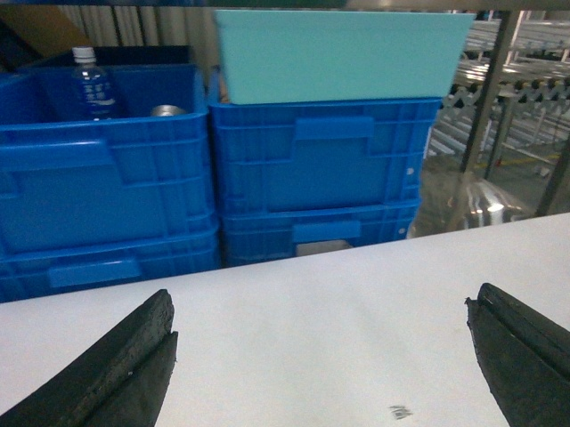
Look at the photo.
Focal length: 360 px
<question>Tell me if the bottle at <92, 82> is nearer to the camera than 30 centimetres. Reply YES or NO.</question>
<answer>NO</answer>
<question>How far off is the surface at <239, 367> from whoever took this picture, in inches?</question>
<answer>14.4 inches from the camera.</answer>
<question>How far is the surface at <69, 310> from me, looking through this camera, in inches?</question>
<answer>17.1 inches.</answer>
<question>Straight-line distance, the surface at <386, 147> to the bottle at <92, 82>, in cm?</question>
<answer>Best guess: 53.0 centimetres.</answer>
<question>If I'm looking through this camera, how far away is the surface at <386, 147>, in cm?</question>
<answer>Approximately 51.9 centimetres.</answer>
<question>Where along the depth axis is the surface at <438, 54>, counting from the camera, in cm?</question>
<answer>Depth: 46.2 centimetres.</answer>
